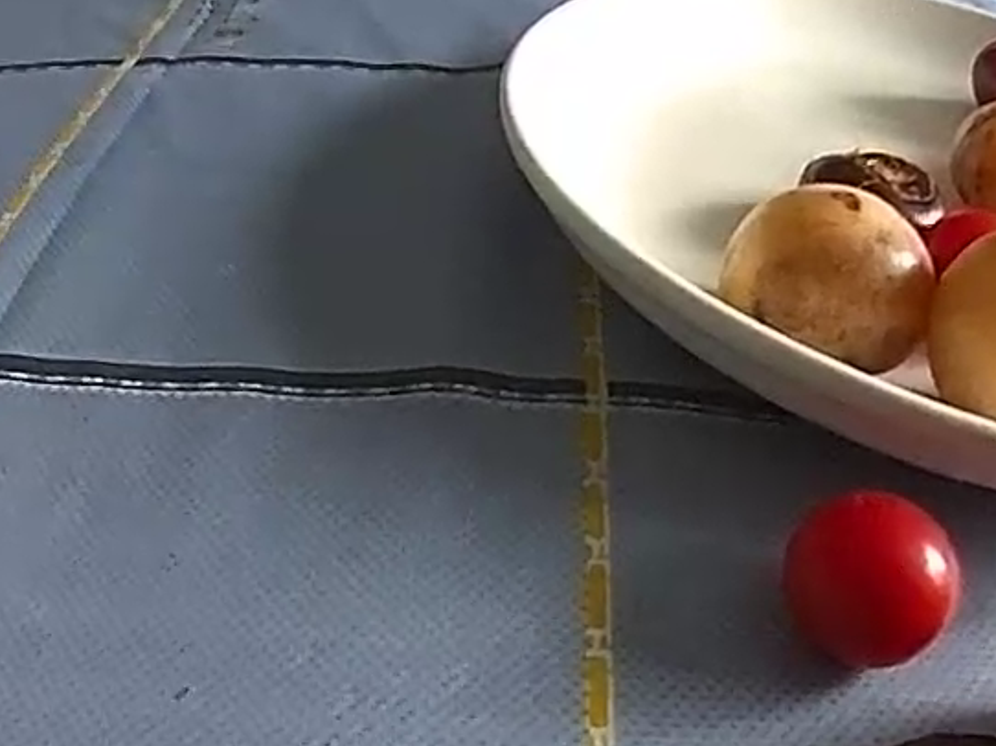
> Which side of the image, right or left, is farther from the red tomato at pixel column 871, row 572?
left
> Should a centred tool travel away from or towards the right side of the frame to grab the red tomato at pixel column 871, row 572?
towards
